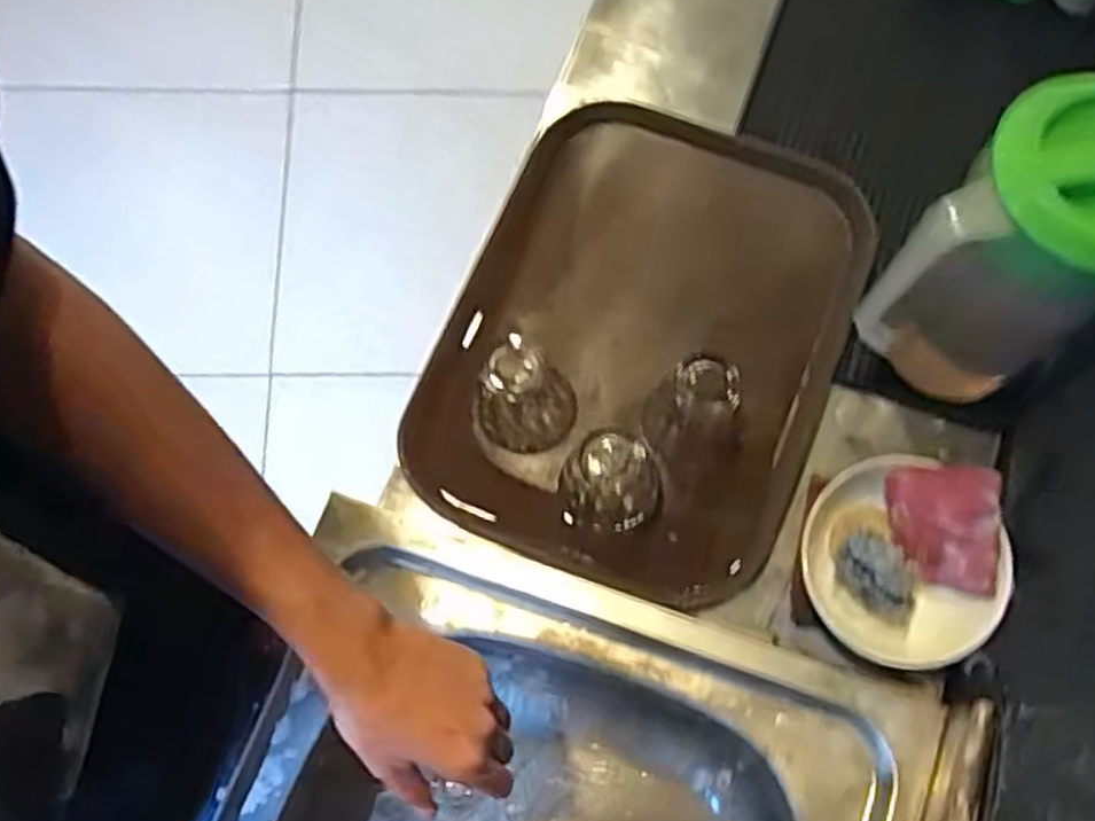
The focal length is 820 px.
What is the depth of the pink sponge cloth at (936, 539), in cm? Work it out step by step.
Endpoints: (957, 465), (958, 594)
Physical size ≈ 9.3 cm
Size in pixels = √((958 - 957)² + (594 - 465)²) = 129 px
Distance from the camera = focal length × physical size / size in pixels = 820 × 9.3 / 129 = 59.1 cm
